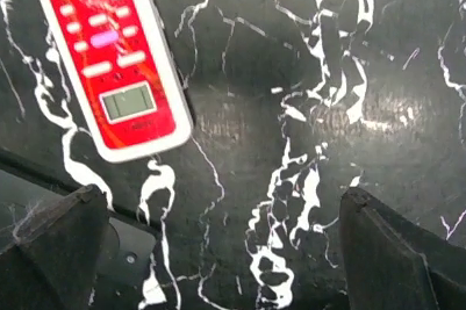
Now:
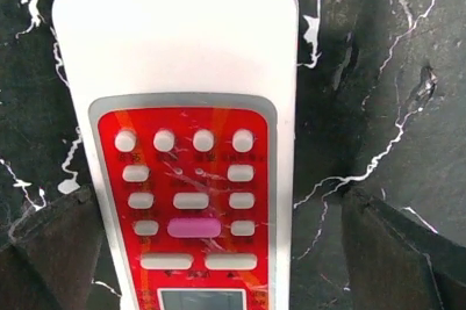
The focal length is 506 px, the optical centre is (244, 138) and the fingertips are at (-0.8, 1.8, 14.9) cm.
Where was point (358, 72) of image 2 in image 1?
out of view
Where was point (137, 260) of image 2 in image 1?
[82, 73]
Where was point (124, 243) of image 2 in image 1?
[74, 63]
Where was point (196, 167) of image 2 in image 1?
out of view
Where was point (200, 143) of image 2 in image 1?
out of view
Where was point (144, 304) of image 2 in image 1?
[96, 112]
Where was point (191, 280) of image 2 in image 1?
[115, 82]
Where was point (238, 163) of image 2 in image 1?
out of view
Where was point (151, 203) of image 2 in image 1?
[79, 27]
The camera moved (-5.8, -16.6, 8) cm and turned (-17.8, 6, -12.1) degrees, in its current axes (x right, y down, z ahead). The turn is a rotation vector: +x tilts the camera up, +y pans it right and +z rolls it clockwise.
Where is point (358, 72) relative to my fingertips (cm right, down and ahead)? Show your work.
In image 1: out of view, so can't triangulate
Depth ≈ 13.0 cm
Right of the camera = (x - centre x) * depth / focal length = (358 - 244) * 13.0 / 506 = 2.9 cm
Down from the camera = (y - centre y) * depth / focal length = (72 - 138) * 13.0 / 506 = -1.7 cm
Offset = (right, down, depth) - fingertips = (2.9, -1.7, 13.0) - (-0.8, 1.8, 14.9) = (3.7, -3.5, -1.9) cm
Would closing now pinch that exact spot? no
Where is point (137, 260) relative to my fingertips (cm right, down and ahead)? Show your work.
In image 1: (82, 73)
Lens distortion: small
Corrected for the turn = (82, 73) rotated by (17.8, -6, 12.1) degrees = (38, -151)
Parallax in y = -151 - 260 = -411 px
Pixels from centre = -151 - 138 = -289 px
Depth = (focal length * move down - pixels from centre * move ahead) / parallax = (506 * (-16.6) - (-289) * 8) / (-411) = (-8399.6 - (-2312)) / (-411) = -6087.6 / (-411) = 14.8 cm
Right of the camera = (x - centre x) * depth / focal length = (137 - 244) * 14.8 / 506 = -3.1 cm
Down from the camera = (y - centre y) * depth / focal length = (260 - 138) * 14.8 / 506 = 3.6 cm
Offset = (right, down, depth) - fingertips = (-3.1, 3.6, 14.8) - (-0.8, 1.8, 14.9) = (-2.3, 1.8, -0.1) cm
Would closing now pinch that exact spot? maybe
